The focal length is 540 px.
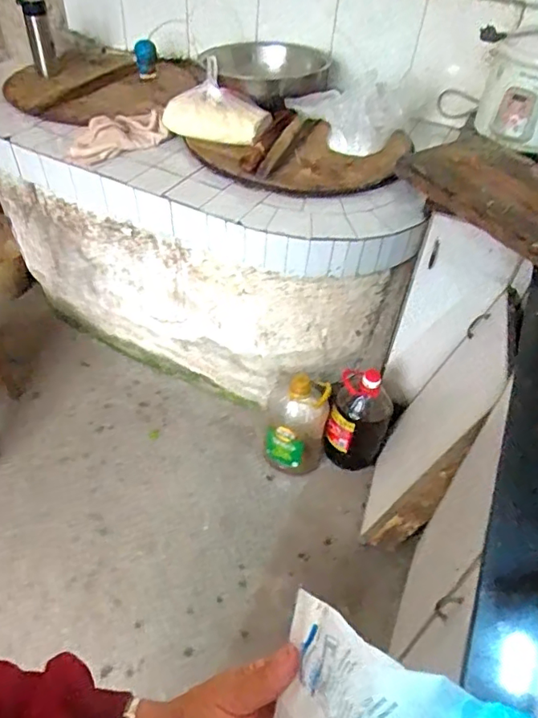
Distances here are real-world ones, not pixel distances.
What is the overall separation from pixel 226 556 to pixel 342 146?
42.32 inches

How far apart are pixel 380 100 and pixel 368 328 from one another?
55.9 cm

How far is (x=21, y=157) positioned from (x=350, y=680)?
1439 millimetres

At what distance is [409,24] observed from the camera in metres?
1.422

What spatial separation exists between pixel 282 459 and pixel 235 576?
1.075 feet

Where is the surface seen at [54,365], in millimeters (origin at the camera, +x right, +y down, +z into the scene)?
(-715, 23, 1785)

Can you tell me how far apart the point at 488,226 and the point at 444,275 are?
0.241 m

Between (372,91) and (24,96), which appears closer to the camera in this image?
(372,91)

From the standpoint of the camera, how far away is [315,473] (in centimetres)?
159.3

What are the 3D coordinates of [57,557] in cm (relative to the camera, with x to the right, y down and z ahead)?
(-53.7, 50.4, 136.1)

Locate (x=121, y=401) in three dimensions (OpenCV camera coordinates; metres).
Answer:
(-0.477, 0.139, 1.737)

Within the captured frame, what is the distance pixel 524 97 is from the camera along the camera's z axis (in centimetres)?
117.6

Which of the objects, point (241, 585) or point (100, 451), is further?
point (100, 451)

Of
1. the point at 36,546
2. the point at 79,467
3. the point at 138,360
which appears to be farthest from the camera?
the point at 138,360

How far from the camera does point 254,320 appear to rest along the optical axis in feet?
4.623

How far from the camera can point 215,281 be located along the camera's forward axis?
136.1cm

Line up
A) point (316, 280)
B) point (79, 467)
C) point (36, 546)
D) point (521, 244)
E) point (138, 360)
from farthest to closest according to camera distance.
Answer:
1. point (138, 360)
2. point (79, 467)
3. point (36, 546)
4. point (316, 280)
5. point (521, 244)

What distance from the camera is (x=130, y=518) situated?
56.66 inches

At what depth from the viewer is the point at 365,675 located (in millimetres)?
273

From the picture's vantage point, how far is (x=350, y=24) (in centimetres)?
149.4

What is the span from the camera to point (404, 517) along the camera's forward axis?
1.308 m

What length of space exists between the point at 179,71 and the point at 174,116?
368 mm

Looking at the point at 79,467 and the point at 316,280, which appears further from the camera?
the point at 79,467
